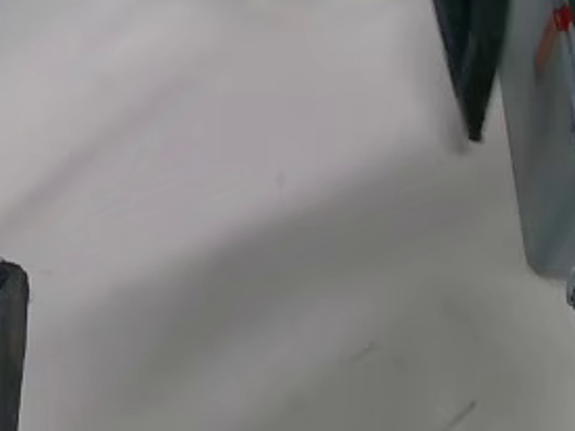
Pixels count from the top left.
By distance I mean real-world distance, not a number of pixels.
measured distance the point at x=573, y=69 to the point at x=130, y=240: 0.10 m
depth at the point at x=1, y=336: 0.08 m
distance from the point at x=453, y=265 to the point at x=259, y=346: 0.05 m
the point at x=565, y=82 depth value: 0.17 m
